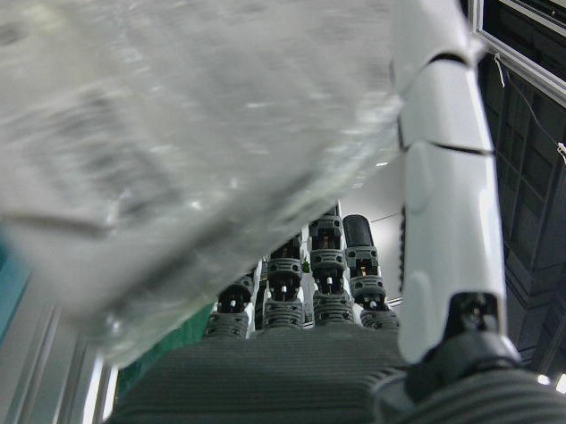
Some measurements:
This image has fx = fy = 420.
<question>please estimate depth for the wrapped box at 177,132
In centimetres, please.</question>
<answer>roughly 14.3cm</answer>
<question>please estimate depth for the surface at 398,41
In centimetres, please.</question>
<answer>roughly 9.3cm</answer>
<question>please estimate depth for the surface at 137,84
In centimetres, please.</question>
<answer>roughly 15.4cm</answer>
<question>please estimate depth for the surface at 427,62
In centimetres, please.</question>
<answer>roughly 8.6cm</answer>
